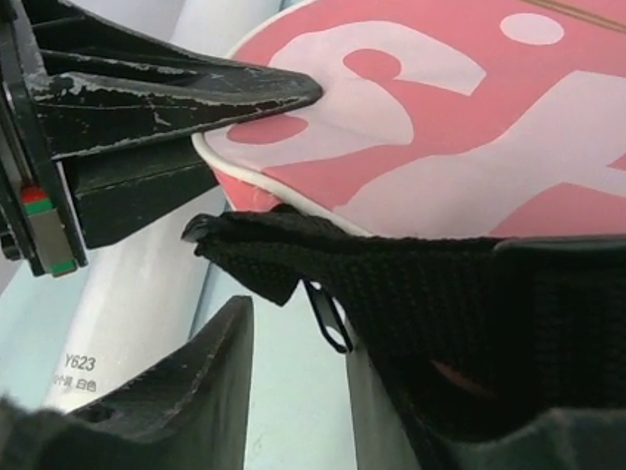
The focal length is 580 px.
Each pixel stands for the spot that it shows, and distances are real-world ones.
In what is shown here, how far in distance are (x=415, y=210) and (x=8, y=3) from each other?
13.4cm

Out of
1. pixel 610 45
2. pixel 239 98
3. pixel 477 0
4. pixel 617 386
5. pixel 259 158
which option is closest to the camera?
pixel 617 386

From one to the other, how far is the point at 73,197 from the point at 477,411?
0.131 m

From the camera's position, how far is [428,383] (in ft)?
0.291

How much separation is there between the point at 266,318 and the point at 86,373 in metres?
0.097

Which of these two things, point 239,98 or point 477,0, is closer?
point 239,98

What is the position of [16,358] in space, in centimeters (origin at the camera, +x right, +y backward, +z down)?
(-23.4, -44.5, 9.7)

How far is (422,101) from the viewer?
0.178 meters

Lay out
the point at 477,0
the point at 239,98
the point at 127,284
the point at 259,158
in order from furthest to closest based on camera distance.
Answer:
the point at 127,284, the point at 477,0, the point at 239,98, the point at 259,158

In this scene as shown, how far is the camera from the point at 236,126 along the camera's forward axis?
6.81 inches

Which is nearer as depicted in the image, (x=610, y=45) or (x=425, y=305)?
(x=425, y=305)

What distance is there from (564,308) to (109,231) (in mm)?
139

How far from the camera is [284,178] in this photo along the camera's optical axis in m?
0.142

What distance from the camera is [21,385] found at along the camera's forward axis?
0.426m

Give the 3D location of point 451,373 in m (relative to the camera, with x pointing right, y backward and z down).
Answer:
(0.021, -0.090, 0.021)

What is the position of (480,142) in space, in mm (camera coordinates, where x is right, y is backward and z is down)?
(46, -160, -26)

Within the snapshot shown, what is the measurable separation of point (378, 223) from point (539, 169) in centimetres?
5.0

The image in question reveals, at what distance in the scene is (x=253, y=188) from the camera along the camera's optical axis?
0.145 metres

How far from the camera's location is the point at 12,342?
1.510 ft

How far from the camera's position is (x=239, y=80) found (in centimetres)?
18.2

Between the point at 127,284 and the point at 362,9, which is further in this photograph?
the point at 127,284

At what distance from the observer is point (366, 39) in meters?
0.207

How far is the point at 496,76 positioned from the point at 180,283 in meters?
0.213
